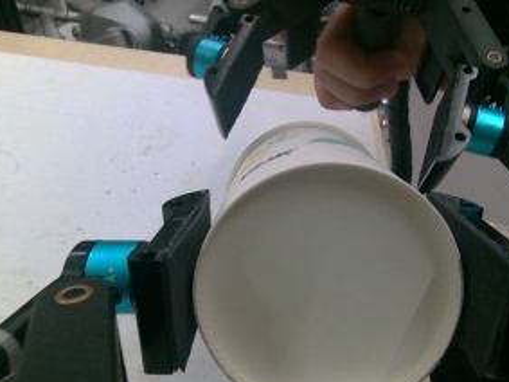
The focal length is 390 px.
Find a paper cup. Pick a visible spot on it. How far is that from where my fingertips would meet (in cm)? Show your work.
Where the fingertips would meet: at (315, 241), depth ≈ 11.4 cm
Paper cup: at (328, 280), depth ≈ 7.9 cm
Forward = object depth - fingertip depth = 7.9 - 11.4 = -3.5 cm
Right of the fingertips ≈ 0.0 cm
Down from the fingertips ≈ 0.6 cm
Total distance = √(forward² + right² + down²) = √((-3.5)² + 0.0² + 0.6²) = 3.6 cm
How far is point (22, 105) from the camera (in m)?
0.388
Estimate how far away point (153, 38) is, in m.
1.796
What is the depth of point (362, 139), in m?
0.417
